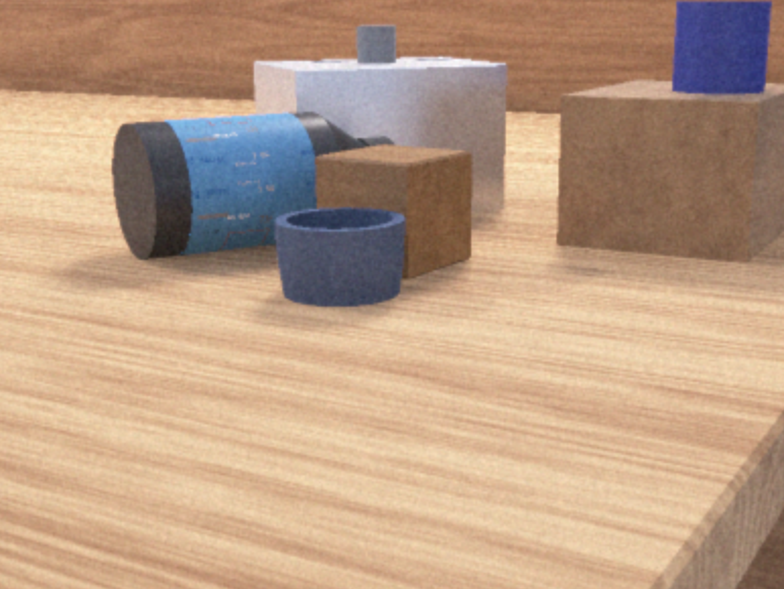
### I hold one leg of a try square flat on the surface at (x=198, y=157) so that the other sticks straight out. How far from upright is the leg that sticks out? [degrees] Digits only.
57

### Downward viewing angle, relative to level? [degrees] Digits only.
14

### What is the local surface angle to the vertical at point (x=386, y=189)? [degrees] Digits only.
0

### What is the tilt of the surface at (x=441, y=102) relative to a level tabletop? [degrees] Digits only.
90

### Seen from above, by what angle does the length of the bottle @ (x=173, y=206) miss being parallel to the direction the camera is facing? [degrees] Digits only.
60

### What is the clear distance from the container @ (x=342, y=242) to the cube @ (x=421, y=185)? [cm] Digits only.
0.5

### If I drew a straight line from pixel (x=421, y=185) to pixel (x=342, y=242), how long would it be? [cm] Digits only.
5.7

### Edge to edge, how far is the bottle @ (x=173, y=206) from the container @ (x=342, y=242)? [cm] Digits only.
4.5

